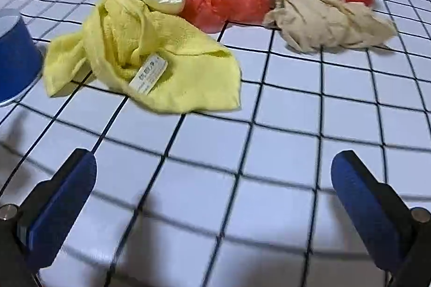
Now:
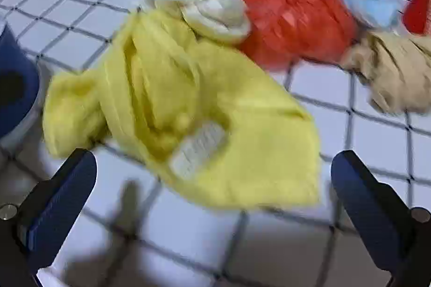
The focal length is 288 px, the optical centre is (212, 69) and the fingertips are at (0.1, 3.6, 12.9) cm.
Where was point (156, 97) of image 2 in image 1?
[118, 36]
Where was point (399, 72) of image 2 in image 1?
[301, 17]
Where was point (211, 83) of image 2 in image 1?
[158, 35]
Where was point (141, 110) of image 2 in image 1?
[110, 49]
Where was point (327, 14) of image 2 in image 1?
out of view
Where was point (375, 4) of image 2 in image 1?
out of view
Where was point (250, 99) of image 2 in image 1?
[188, 47]
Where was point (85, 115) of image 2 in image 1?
[74, 60]
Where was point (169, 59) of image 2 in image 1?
[126, 11]
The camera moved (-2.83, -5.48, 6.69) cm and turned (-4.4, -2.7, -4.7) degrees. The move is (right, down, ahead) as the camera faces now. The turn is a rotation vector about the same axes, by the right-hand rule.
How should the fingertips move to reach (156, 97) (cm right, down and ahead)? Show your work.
Match in image 1: (118, 36)
Lens distortion: small
Without the rotation = (118, 36) rotated by (4.4, 2.7, 4.7) degrees = (136, 7)
Parallax in y = 7 - 97 = -90 px
Pixels from centre = 7 - 69 = -62 px
Depth = (focal length · move down - pixels from centre · move ahead) / parallax = (288 · (-5.48) - (-62) · 6.69) / (-90) = (-1578.24 - (-414.78)) / (-90) = -1163.46 / (-90) = 12.9 cm
Right of the camera = (x - centre x) · depth / focal length = (156 - 212) · 12.9 / 288 = -2.5 cm
Down from the camera = (y - centre y) · depth / focal length = (97 - 69) · 12.9 / 288 = 1.3 cm
Offset = (right, down, depth) - fingertips = (-2.5, 1.3, 12.9) - (0.1, 3.6, 12.9) = (-2.6, -2.3, 0.0) cm
Would the fingertips close on that exact spot? no
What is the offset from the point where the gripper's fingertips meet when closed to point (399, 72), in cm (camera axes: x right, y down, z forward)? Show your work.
Match in image 1: (301, 17)
Lens distortion: too large to triangulate
Depth ≈ 15.2 cm
Right of the camera ≈ 11.6 cm
Down from the camera ≈ 0.2 cm
Offset = (right, down, depth) - fingertips = (11.6, 0.2, 15.2) - (0.1, 3.6, 12.9) = (11.5, -3.4, 2.3) cm
Would the fingertips close on that exact spot? no
